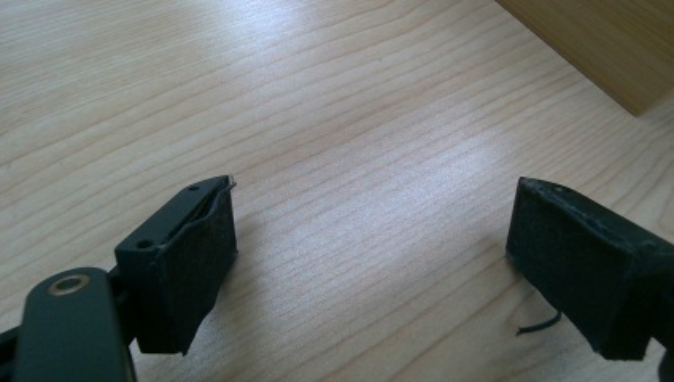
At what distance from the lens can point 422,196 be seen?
11.1cm

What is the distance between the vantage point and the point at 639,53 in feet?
0.37

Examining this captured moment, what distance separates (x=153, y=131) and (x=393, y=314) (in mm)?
102

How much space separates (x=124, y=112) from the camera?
125 millimetres

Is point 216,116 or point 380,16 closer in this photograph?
point 216,116

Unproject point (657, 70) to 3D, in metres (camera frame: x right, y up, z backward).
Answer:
(0.104, 0.039, -0.111)

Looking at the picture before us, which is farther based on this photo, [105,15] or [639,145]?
[105,15]

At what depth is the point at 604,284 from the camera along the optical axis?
0.209ft

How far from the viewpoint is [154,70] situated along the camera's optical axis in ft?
0.44

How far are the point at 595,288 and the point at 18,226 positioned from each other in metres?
0.15

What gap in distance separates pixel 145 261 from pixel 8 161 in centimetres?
9.8

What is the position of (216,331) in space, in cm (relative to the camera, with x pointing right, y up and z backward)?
(-3.3, -3.8, -9.4)

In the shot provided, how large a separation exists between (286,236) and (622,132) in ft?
0.40

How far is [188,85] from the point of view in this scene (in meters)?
0.13

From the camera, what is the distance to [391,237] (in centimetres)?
10.5

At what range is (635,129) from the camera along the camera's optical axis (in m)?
0.12

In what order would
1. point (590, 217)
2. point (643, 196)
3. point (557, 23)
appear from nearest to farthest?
point (590, 217), point (643, 196), point (557, 23)

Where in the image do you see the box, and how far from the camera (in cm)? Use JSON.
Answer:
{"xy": [604, 48], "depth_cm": 12.2}
